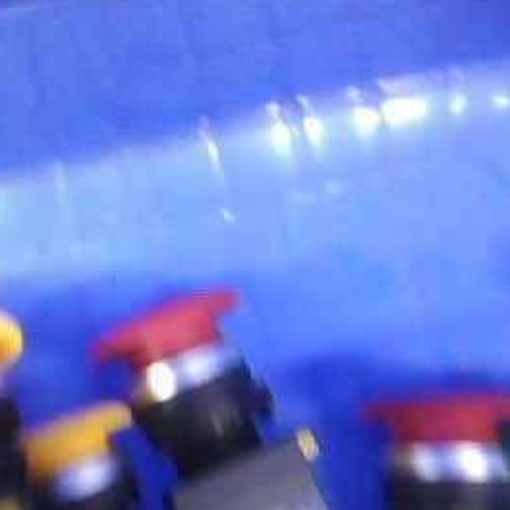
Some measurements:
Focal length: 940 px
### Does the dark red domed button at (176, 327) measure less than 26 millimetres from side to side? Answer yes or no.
Yes.

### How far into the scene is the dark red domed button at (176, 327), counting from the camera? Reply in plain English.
Roughly 212 millimetres.

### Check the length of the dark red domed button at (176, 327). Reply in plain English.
About 36 millimetres, I think.

